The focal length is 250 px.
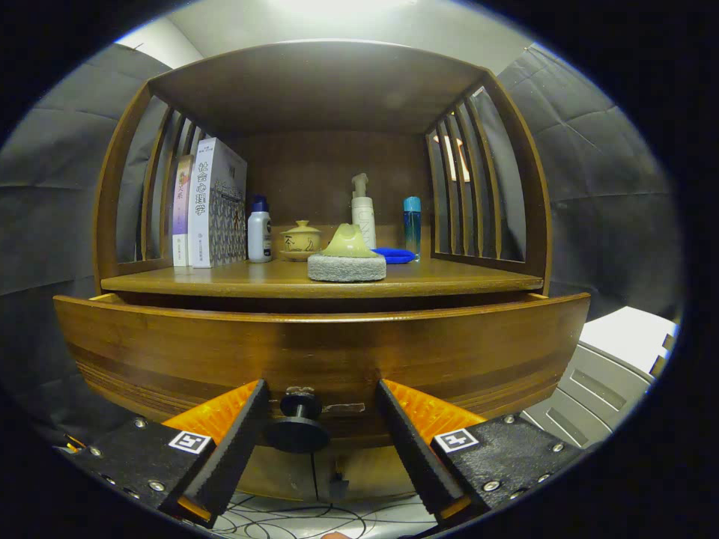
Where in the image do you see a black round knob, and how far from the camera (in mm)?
(297, 425), 100 mm

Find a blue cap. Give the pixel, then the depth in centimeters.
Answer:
(260, 203), 39.1 centimeters

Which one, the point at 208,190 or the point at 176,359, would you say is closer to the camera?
the point at 176,359

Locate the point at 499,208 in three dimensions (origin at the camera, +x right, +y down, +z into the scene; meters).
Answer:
(0.215, -0.106, 0.319)

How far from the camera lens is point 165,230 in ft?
1.020

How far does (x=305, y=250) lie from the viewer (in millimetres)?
415

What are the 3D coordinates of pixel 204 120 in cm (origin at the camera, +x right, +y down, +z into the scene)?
(-30.9, -37.8, 34.7)

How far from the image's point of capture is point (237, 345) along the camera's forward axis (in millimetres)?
127

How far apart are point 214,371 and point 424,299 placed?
0.621 feet

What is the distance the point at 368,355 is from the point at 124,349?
19.0 centimetres

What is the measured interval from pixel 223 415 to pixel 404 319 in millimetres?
116

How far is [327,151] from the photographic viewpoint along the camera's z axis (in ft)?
1.689

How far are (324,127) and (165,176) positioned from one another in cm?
37.9

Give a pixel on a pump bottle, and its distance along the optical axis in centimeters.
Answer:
[362,209], 45.4 centimeters

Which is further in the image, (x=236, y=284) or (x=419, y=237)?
(x=419, y=237)

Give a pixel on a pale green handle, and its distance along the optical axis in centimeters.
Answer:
(347, 257), 21.8 centimeters

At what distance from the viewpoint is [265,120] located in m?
0.420

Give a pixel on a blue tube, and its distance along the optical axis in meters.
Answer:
(411,221), 0.461 meters

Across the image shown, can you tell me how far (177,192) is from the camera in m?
0.321

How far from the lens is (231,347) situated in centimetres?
12.7

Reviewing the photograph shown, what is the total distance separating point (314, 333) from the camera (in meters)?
0.132

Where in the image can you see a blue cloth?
(394,255)

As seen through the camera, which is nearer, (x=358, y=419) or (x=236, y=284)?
(x=358, y=419)
